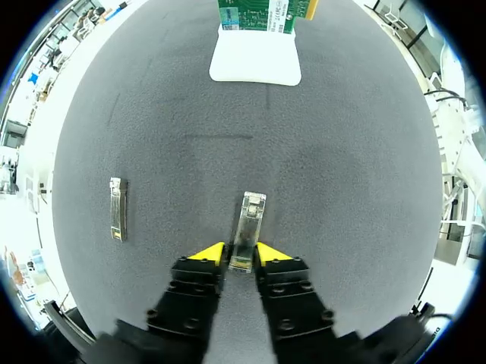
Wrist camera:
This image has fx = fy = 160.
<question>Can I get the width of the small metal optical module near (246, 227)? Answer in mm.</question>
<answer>15 mm</answer>
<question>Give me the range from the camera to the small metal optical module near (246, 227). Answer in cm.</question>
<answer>About 10.3 cm from the camera.</answer>
